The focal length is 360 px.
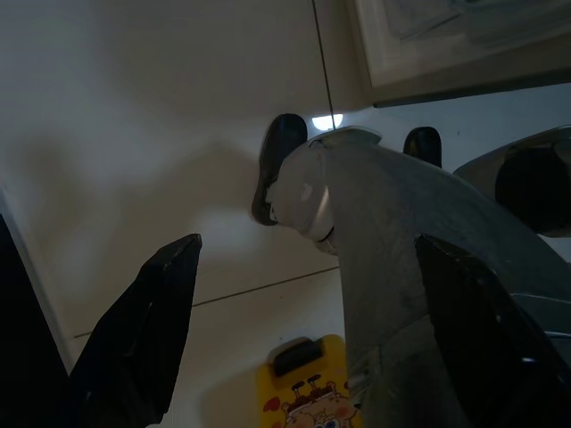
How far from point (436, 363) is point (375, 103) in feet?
1.641

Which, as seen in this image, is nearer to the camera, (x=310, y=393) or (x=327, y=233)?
(x=327, y=233)

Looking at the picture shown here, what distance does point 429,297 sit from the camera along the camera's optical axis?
9.9 centimetres

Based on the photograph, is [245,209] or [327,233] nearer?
[327,233]

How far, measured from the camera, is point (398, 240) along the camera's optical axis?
0.144 metres

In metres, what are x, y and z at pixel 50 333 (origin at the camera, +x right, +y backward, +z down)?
(-0.382, -0.574, 0.194)

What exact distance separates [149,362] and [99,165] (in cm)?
54.1

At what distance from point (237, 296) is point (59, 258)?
0.958 feet

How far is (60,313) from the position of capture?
576 mm

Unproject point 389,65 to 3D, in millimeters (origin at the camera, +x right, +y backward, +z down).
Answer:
(136, -460, -195)

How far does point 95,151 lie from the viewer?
535 mm

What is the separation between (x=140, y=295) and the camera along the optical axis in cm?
7.8

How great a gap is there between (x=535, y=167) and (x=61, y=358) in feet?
2.324

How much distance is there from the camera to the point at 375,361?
109 millimetres

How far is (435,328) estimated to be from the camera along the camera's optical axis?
0.309ft

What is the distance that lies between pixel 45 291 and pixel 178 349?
59.8cm

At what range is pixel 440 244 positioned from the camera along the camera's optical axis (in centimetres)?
9.9

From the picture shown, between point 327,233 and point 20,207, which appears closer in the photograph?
point 327,233

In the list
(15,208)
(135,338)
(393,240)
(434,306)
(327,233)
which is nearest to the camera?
(135,338)

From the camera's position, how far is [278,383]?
0.599 m

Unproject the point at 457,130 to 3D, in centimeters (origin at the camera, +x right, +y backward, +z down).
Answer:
(30.8, -62.9, -15.1)

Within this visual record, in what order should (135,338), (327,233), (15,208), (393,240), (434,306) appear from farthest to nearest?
(15,208), (327,233), (393,240), (434,306), (135,338)

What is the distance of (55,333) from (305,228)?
0.519 m
